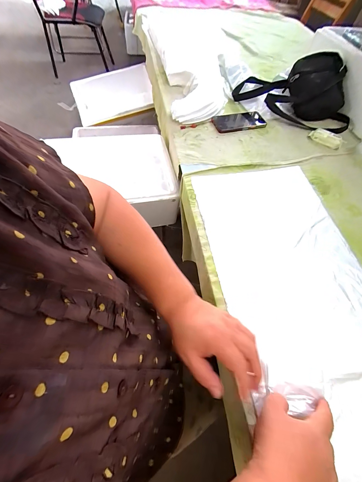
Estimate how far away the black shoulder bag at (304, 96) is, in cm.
68.5
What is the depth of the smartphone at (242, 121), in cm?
68.8
